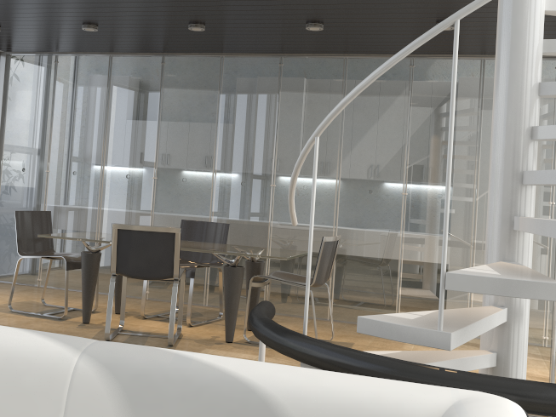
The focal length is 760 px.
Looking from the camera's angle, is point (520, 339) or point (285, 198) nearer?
point (520, 339)

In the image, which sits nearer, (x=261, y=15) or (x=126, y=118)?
(x=261, y=15)

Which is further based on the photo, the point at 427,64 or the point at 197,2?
the point at 427,64

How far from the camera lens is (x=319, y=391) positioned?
7.04 feet

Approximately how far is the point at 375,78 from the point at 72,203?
624cm

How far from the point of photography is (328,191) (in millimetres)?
7735

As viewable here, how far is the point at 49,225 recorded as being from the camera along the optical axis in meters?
7.28

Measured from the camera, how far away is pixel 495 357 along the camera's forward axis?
3.41 metres

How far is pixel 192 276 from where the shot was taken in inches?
267

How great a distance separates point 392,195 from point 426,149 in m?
0.56

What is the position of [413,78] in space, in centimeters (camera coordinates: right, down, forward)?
(133, -128, 748)

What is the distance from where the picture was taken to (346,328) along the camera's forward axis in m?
7.40

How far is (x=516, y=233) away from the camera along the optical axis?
11.1ft

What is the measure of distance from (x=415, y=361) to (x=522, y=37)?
150cm

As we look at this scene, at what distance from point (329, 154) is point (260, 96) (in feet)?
3.12

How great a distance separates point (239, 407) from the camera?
2.15 meters

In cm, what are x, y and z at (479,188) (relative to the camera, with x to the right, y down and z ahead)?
(193, -20, 739)

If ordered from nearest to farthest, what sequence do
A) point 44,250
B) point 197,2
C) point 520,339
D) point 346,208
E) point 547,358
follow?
point 520,339 < point 197,2 < point 547,358 < point 44,250 < point 346,208

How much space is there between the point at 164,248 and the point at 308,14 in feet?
7.21

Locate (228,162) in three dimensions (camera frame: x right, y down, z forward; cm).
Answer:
(-53, -48, 799)

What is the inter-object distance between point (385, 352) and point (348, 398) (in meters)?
1.12

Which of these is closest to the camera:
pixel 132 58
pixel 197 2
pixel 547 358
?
pixel 197 2

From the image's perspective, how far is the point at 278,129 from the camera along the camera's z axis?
7812mm
